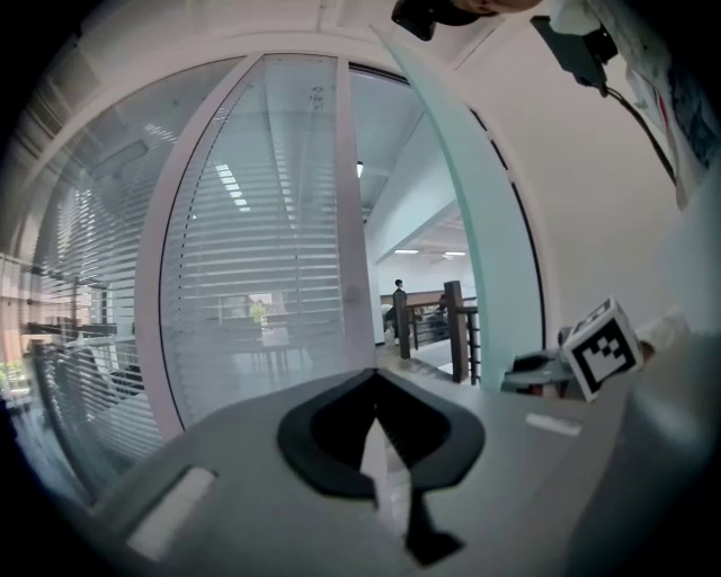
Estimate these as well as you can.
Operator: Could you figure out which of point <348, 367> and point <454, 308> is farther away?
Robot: Point <454, 308>.
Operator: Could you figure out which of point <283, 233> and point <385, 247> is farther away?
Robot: Point <385, 247>.
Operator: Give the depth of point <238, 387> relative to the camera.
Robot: About 23.6 cm.
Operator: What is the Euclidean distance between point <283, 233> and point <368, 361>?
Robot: About 29.5 cm.
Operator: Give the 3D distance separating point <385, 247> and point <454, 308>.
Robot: About 181.4 cm.
